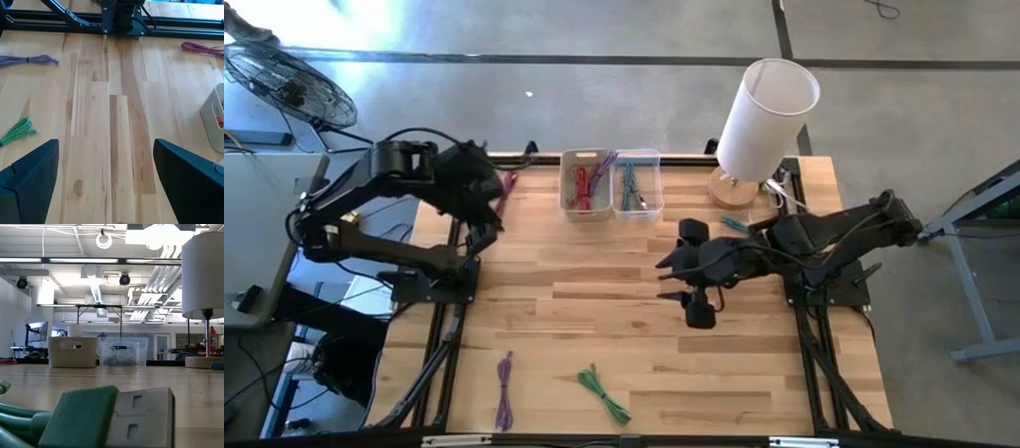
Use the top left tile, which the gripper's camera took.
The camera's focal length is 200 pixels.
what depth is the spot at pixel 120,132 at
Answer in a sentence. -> From where the picture was taken, the spot at pixel 120,132 is about 45.5 cm away.
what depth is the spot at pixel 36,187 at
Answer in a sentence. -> From where the picture was taken, the spot at pixel 36,187 is about 7.0 cm away.
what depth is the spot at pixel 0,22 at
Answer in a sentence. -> From where the picture was taken, the spot at pixel 0,22 is about 54.7 cm away.
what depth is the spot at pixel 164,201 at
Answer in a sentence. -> From where the picture was taken, the spot at pixel 164,201 is about 39.4 cm away.
